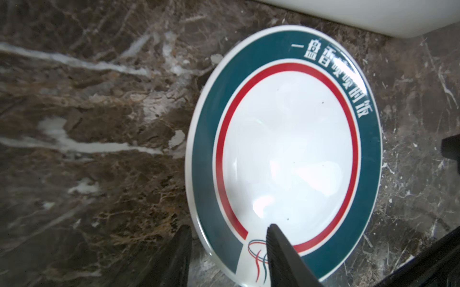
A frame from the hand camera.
From the camera, how far is the green-rimmed plate @ (286, 149)?
Answer: 12.9 cm
How far across, left or right, is the green-rimmed plate @ (286, 149) from the jaws?
Answer: right by 4.8 cm
